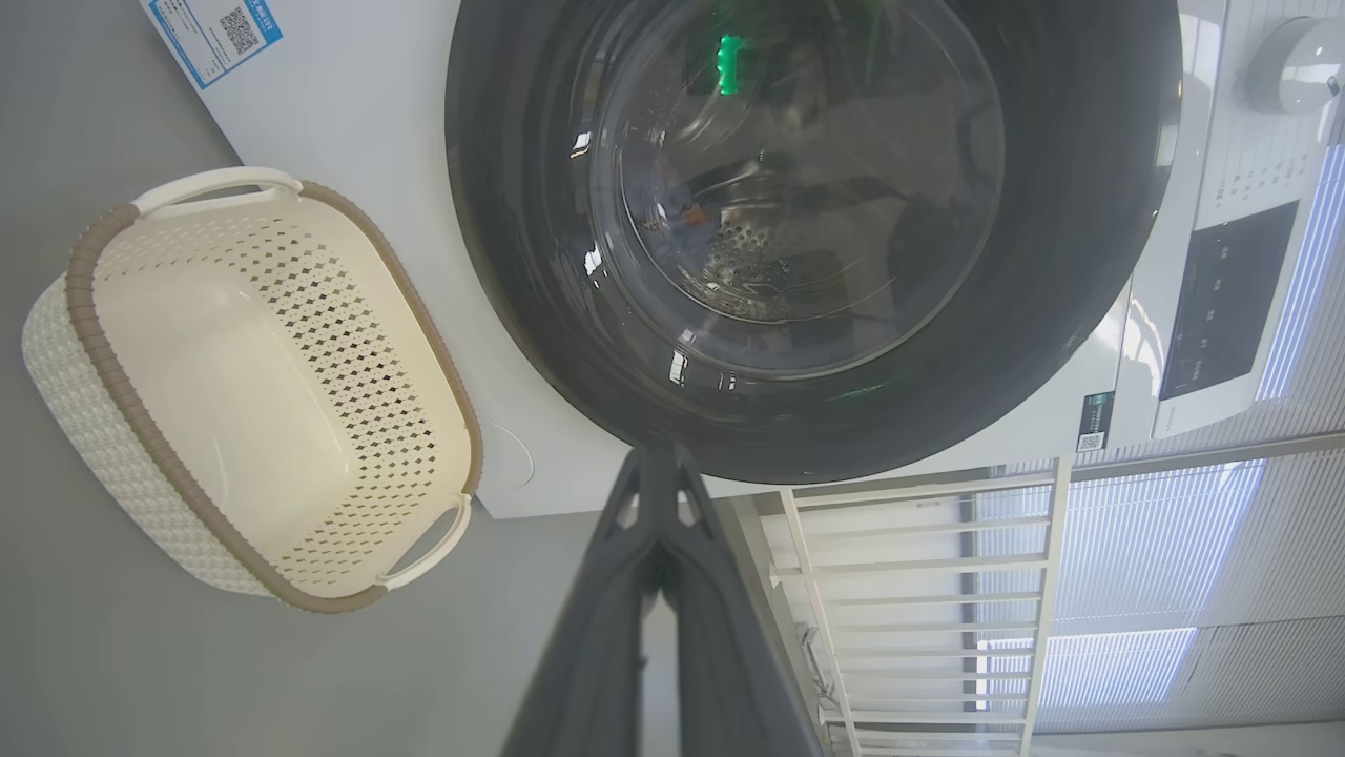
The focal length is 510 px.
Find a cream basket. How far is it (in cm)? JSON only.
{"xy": [251, 389], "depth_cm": 42.8}
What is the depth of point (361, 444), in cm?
49.2
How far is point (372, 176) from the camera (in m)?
0.416
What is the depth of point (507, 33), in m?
0.319
